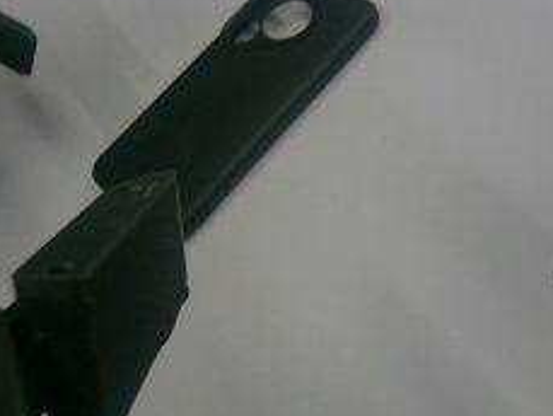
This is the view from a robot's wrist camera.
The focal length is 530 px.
Who's farther from the camera here, point (503, 189) or the case at (237, 93)?
case at (237, 93)
Going by depth from the camera, is point (537, 185) the nearer one relative to point (423, 32)? Write 1 for yes and 0 for no.
1
Point (126, 257) or point (438, 88), farther from camera?
point (438, 88)
I'd like to know the distance between point (537, 185) and the case at (237, 93). Measure in cm.
15.3
Depth to point (90, 255), please. Measure in cm.
7.4
